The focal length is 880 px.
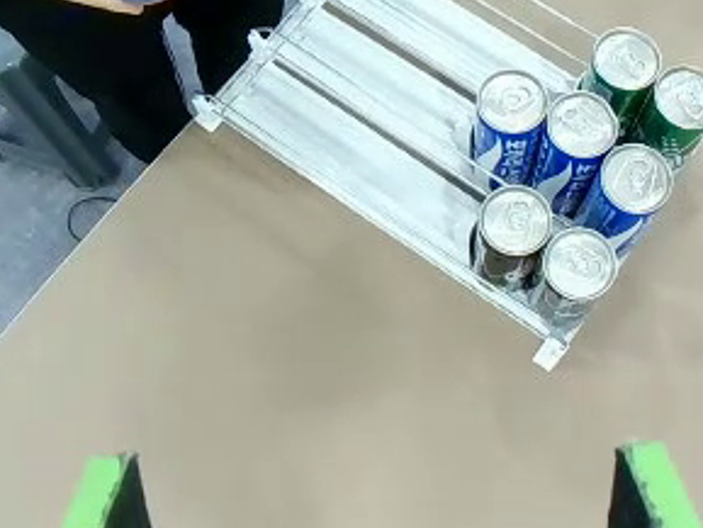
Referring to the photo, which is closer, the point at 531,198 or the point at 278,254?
the point at 531,198

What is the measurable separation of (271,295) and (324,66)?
0.697ft

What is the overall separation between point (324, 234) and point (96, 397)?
0.240 metres

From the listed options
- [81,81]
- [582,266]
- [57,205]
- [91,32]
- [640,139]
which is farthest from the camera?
[57,205]

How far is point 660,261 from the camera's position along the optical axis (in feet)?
2.317

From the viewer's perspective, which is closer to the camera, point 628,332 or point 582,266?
point 582,266

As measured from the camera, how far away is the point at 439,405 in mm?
694

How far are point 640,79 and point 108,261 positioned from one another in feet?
1.533

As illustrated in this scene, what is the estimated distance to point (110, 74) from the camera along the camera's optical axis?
3.297ft

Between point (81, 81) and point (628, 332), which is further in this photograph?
point (81, 81)

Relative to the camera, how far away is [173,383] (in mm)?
716

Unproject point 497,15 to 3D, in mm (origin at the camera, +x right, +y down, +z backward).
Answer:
(134, -227, -774)

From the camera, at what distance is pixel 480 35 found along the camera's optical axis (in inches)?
30.22

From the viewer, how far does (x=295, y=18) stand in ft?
2.585

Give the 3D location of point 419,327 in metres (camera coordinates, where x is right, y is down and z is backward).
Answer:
(0.055, 0.052, -0.711)

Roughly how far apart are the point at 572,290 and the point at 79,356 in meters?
0.416

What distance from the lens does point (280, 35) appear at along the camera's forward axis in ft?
2.572

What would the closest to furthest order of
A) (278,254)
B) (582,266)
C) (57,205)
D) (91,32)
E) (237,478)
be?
(582,266) → (237,478) → (278,254) → (91,32) → (57,205)

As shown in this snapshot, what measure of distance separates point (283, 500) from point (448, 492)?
0.132 meters

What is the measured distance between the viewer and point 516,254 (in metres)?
0.594

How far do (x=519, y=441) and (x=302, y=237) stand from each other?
0.247 m

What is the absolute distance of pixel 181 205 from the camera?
2.479ft

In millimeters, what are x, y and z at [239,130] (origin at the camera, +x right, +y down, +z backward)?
(-100, -118, -767)
